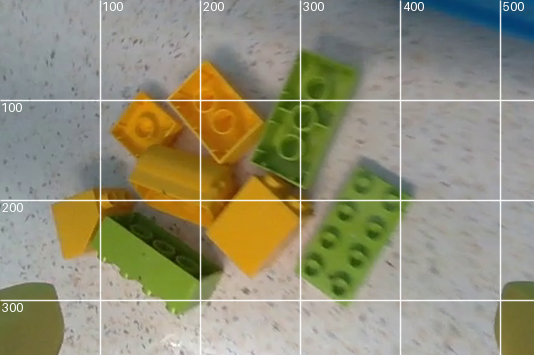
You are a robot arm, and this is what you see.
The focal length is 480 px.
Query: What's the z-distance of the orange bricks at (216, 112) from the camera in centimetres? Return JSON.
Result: {"result_cm": 25.4}
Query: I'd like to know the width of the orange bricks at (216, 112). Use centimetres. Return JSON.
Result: {"result_cm": 3.1}
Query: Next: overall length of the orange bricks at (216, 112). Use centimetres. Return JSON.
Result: {"result_cm": 5.1}
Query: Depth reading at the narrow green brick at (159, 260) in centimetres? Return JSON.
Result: {"result_cm": 24.3}
